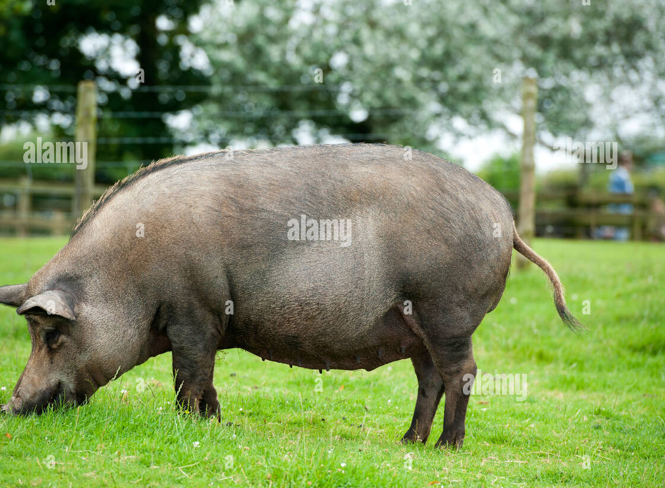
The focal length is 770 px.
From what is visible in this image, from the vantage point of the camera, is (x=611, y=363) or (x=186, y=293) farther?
(x=611, y=363)

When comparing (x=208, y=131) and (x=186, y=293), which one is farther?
(x=208, y=131)

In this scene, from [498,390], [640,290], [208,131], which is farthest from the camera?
[208,131]

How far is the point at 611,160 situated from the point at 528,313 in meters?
2.19

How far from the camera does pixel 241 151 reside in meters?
5.18

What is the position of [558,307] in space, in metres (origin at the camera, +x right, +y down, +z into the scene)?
(1.54, 0.43, 5.26)

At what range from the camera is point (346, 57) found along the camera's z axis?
17686mm

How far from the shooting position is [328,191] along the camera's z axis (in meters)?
4.87

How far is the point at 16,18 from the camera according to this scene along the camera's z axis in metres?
17.7

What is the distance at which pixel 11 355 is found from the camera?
6.44 m

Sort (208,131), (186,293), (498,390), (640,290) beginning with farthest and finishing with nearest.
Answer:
(208,131), (640,290), (498,390), (186,293)

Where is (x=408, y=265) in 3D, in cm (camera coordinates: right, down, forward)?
(47, 14, 479)

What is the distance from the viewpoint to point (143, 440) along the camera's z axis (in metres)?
4.32

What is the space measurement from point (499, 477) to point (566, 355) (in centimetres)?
372

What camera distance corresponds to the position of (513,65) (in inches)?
764

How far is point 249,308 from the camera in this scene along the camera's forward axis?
189 inches

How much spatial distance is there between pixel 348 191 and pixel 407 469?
1.73 metres

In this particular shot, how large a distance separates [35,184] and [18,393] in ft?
58.3

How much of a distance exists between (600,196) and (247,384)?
1208 cm

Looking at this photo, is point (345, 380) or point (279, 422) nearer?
point (279, 422)

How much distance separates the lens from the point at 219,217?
4735 mm

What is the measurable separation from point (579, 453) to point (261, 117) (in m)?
13.3

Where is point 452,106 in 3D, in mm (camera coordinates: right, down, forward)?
(2731, -3128, 17596)
